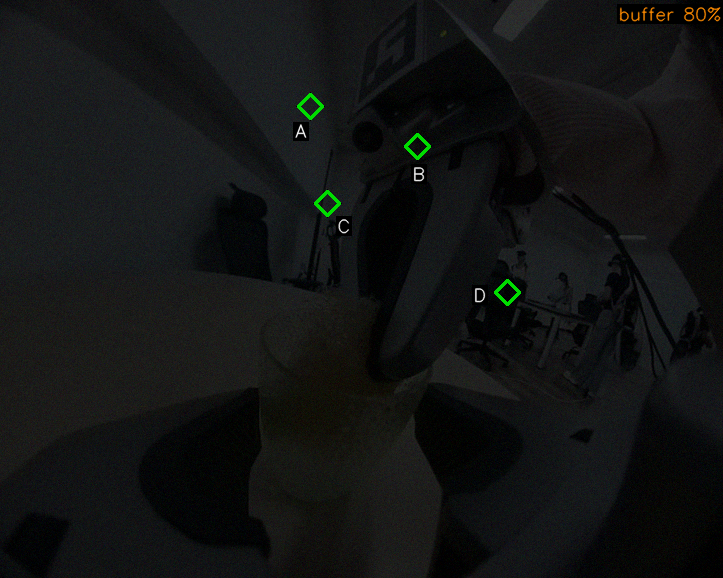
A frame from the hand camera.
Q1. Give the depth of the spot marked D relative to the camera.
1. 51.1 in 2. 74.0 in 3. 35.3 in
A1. 2. 74.0 in

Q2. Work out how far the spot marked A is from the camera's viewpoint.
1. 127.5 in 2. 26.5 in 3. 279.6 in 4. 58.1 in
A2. 4. 58.1 in

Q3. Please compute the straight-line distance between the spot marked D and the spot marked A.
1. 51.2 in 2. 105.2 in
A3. 2. 105.2 in

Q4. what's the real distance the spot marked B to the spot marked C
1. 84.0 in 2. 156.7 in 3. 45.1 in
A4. 2. 156.7 in

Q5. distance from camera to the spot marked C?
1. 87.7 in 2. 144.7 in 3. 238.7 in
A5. 2. 144.7 in

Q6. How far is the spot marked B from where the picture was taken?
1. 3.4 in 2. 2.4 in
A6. 1. 3.4 in

